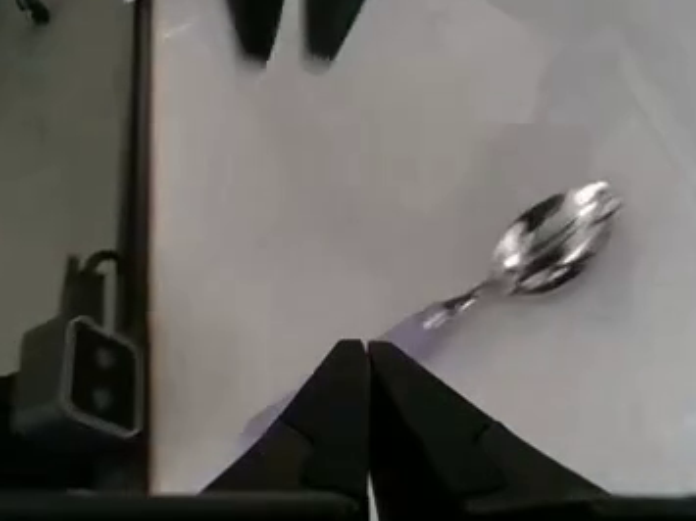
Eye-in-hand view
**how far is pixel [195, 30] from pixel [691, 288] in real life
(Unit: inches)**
12.8

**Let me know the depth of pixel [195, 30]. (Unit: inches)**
15.9

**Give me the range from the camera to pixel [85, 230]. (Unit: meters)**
1.622

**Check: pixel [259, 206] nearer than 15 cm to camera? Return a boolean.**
false

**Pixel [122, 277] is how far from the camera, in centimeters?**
32.0

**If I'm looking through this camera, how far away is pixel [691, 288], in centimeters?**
22.5

